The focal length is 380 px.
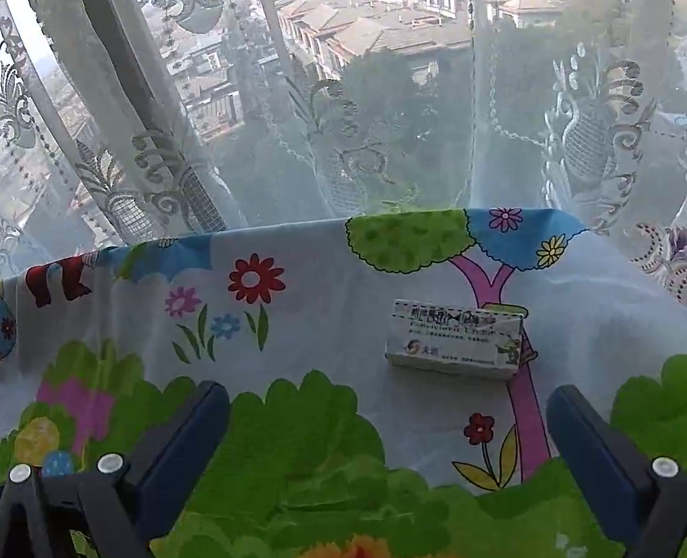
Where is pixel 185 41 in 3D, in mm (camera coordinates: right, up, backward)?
(-104, 147, -190)

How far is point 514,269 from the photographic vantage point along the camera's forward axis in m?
0.222

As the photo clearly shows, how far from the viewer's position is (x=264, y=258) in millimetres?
265

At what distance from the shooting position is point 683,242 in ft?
1.091

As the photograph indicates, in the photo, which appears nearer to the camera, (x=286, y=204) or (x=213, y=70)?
(x=213, y=70)

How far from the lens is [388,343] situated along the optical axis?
20.3cm

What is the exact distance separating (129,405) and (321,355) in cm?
16.5

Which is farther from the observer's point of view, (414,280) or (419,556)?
(414,280)

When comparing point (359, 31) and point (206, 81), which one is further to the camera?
point (206, 81)

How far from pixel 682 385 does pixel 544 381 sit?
3.37 inches

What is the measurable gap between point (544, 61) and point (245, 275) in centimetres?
24.5

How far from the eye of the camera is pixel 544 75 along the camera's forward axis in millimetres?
187

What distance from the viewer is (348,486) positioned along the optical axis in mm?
193

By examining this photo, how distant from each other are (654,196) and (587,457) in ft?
1.167

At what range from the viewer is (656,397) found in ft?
0.373

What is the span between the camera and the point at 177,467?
0.082 m

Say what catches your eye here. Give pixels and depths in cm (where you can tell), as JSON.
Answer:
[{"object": "lace curtain", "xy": [321, 135]}, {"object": "small white box", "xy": [455, 340], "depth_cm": 19.3}]

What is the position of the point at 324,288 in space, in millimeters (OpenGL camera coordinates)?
(-12, -6, -247)
